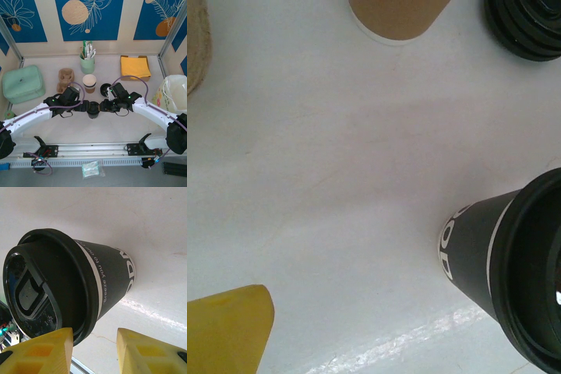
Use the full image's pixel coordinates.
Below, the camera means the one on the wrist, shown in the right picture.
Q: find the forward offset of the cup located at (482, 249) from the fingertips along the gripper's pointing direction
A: 1.7 in.
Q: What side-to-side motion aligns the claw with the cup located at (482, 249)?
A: Right by 1.0 in.
